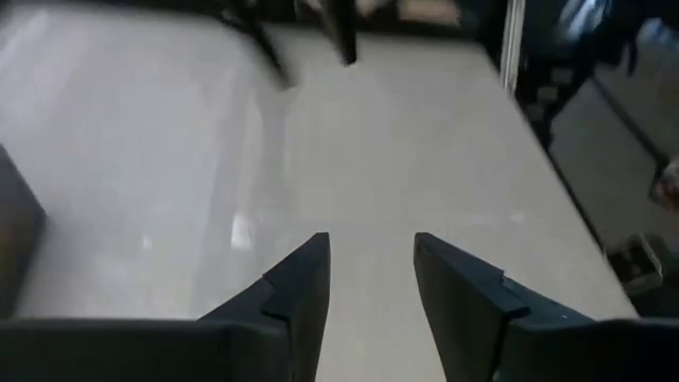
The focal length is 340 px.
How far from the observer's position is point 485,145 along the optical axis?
44.4cm

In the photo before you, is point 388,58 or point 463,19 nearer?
point 388,58

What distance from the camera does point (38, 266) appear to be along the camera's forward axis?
272 mm

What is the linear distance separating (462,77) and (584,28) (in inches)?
11.49

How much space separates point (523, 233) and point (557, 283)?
0.190 feet

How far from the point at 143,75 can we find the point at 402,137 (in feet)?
1.10

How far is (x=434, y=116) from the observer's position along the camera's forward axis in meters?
0.47

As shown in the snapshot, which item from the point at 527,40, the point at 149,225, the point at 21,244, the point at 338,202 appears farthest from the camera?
the point at 527,40

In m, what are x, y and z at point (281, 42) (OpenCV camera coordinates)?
(-0.092, -0.231, 0.521)

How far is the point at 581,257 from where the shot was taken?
1.171ft

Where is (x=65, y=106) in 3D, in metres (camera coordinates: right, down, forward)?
(-0.310, -0.098, 0.379)

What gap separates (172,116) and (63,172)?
0.12 m

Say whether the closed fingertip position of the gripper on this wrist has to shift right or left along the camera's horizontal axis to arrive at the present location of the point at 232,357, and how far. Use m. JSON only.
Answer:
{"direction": "left", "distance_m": 0.022}

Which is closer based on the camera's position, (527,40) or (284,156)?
(284,156)

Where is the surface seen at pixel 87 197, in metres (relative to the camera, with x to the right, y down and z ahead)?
(-0.237, 0.003, 0.316)

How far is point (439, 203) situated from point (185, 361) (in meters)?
0.36

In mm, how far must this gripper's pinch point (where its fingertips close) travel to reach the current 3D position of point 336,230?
225

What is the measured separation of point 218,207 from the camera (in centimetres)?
33.0

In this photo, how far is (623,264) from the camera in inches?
13.45

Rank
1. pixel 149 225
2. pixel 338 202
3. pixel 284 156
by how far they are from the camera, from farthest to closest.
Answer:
pixel 284 156, pixel 338 202, pixel 149 225

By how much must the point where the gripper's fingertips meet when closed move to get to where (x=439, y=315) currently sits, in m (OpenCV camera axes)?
(0.015, 0.012, -0.021)

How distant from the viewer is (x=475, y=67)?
0.56 meters

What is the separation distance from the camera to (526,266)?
1.118 feet

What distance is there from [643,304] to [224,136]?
1.505 ft

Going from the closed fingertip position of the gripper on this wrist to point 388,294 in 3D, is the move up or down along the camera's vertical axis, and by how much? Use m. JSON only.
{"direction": "down", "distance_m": 0.069}

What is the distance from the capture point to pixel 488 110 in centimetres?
49.3

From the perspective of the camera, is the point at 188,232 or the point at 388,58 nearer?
the point at 188,232
